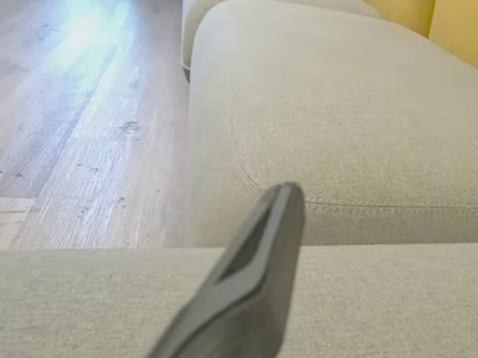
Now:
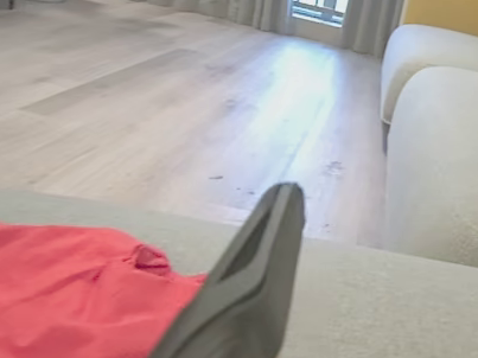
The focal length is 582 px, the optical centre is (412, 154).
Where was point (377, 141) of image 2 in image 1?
[180, 92]
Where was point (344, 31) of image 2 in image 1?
out of view
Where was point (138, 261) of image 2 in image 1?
out of view
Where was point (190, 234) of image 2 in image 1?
out of view
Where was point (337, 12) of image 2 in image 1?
out of view
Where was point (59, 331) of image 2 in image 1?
out of view
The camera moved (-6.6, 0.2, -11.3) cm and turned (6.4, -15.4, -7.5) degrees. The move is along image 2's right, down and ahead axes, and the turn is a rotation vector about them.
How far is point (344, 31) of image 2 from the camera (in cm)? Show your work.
Match in image 1: out of view, so can't triangulate
Estimated depth: about 367.6 cm
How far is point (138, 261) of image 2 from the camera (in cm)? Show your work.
Match in image 1: out of view, so can't triangulate
Estimated depth: about 33.2 cm
